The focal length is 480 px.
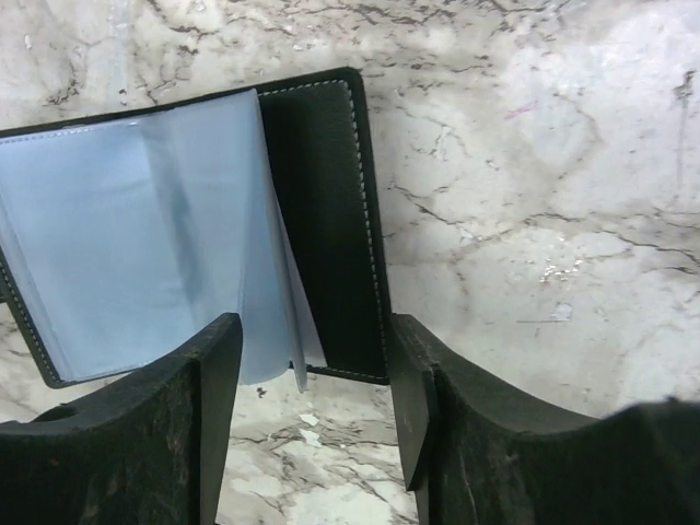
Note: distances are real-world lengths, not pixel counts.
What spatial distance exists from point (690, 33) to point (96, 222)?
0.205m

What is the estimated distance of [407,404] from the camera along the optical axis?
11.2cm

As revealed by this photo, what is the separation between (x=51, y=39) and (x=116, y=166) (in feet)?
0.190

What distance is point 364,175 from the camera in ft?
0.485

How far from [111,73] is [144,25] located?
0.023m

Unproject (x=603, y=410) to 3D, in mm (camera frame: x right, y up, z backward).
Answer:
(103, -60, -193)

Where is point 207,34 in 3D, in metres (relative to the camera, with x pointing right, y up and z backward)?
(-0.050, 0.080, -0.164)

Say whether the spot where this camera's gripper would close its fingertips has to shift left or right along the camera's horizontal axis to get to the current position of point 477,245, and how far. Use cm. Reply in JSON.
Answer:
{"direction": "right", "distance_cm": 5.8}

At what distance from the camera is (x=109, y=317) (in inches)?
7.11

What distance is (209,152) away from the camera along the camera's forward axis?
0.509 ft

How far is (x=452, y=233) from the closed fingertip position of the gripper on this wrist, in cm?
6.4

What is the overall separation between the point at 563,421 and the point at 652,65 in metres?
0.134

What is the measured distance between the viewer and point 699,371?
0.604 ft

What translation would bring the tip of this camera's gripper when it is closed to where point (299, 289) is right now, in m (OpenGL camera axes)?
(-0.007, 0.010, -0.018)

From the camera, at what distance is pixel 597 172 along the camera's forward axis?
0.164 meters

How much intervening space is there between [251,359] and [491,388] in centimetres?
10.9

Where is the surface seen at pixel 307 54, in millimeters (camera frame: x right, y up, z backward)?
(-15, 72, -163)

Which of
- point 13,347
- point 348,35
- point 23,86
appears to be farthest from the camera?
point 13,347

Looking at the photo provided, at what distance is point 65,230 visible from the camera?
0.167 m

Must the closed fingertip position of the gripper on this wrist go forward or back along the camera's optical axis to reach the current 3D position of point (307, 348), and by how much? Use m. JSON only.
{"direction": "forward", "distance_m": 0.025}

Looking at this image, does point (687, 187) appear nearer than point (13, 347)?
Yes

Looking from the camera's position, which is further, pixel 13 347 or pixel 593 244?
pixel 13 347

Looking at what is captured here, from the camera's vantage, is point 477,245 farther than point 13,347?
No

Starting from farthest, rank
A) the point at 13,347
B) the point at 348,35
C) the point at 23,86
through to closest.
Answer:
the point at 13,347, the point at 23,86, the point at 348,35

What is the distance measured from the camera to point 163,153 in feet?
0.531

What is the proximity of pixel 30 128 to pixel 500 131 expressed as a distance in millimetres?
161

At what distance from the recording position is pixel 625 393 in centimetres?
18.6
